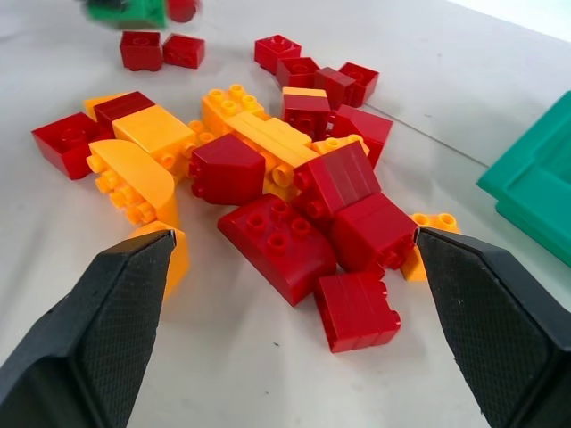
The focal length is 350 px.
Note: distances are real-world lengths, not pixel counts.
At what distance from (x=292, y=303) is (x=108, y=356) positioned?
0.110 meters

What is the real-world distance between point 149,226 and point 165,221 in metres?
0.015

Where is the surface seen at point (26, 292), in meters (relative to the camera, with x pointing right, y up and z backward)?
(-0.115, -0.036, -0.158)

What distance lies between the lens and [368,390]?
0.148 m

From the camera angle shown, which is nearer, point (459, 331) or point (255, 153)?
point (459, 331)

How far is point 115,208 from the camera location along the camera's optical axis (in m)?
0.194

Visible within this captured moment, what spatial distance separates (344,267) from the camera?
0.589 feet

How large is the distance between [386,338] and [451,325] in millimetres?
78

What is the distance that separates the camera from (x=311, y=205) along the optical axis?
17.7cm

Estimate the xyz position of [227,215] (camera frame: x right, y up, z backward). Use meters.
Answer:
(-0.027, -0.001, -0.184)

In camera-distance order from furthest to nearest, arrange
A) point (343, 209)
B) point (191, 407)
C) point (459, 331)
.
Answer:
1. point (343, 209)
2. point (191, 407)
3. point (459, 331)

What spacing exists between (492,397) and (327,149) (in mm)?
157

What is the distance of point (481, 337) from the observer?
0.234ft

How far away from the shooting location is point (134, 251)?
0.077m

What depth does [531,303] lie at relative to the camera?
0.203ft

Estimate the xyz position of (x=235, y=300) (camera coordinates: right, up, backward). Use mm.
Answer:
(-21, -41, -166)

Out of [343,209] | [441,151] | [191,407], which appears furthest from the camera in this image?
[441,151]

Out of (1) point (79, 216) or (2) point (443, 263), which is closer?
(2) point (443, 263)

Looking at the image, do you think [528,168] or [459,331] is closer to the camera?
[459,331]

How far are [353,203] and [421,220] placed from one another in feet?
0.137

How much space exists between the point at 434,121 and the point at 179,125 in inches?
8.32

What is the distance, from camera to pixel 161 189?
16.8 centimetres

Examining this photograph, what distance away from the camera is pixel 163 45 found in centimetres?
29.4
